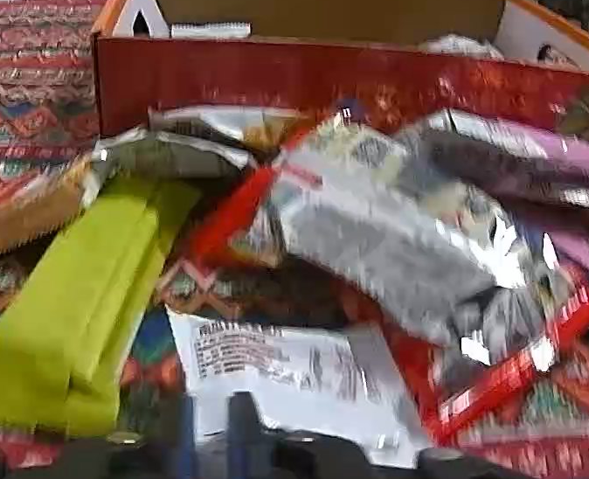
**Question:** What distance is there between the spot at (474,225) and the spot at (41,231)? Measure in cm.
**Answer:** Approx. 17 centimeters.

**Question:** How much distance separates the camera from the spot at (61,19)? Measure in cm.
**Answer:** Approx. 57 centimeters.

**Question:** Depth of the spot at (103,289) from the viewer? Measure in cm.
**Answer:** Approx. 21 centimeters.

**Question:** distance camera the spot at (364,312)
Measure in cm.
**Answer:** Approx. 24 centimeters.

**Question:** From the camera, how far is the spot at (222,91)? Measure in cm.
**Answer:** Approx. 32 centimeters.

